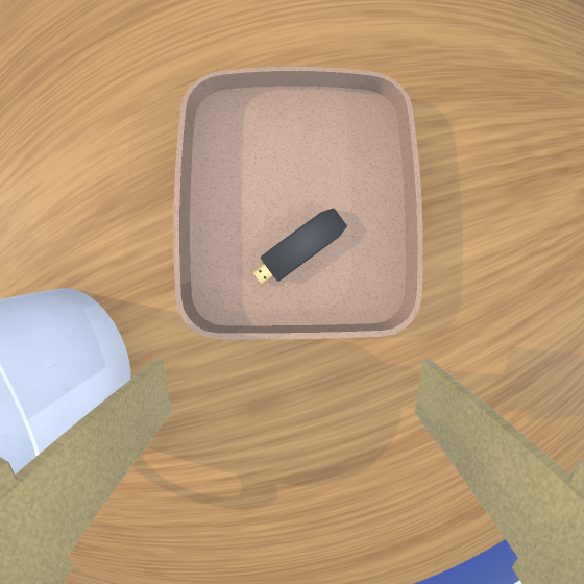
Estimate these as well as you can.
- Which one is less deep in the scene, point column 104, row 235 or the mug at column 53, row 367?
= mug at column 53, row 367
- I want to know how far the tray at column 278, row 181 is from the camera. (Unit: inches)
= 5.2
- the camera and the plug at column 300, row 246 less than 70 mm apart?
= No
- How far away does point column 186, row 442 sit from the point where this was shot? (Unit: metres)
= 0.150
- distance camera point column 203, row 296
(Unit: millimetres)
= 137
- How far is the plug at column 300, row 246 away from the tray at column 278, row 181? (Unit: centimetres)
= 3.3
